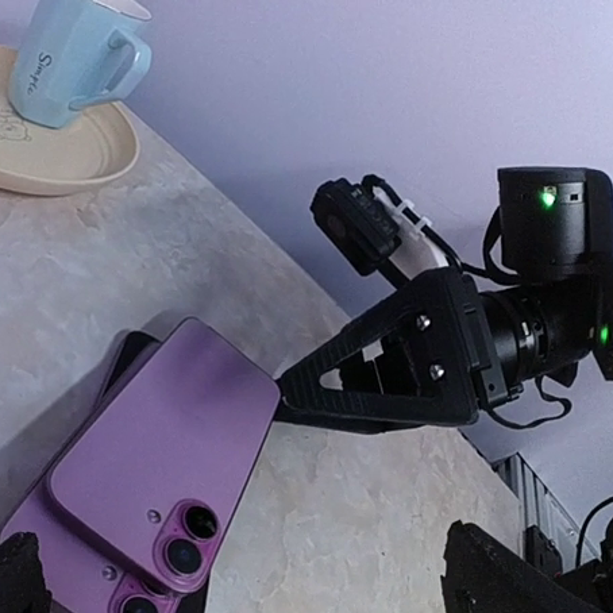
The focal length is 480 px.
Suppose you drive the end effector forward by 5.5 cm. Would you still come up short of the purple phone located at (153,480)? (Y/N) Y
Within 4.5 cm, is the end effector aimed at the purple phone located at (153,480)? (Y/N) N
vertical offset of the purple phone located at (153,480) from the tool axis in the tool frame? 4.6 cm down
